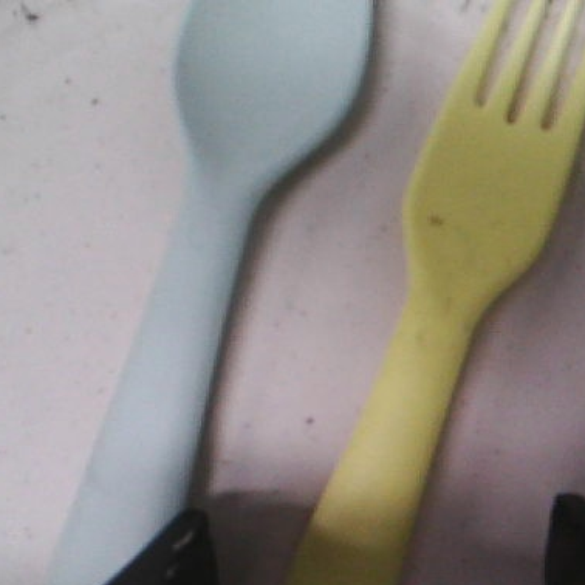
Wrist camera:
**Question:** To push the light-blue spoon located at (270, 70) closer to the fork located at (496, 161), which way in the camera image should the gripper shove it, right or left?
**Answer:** Right

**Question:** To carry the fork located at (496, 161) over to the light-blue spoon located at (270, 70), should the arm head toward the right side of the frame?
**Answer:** No

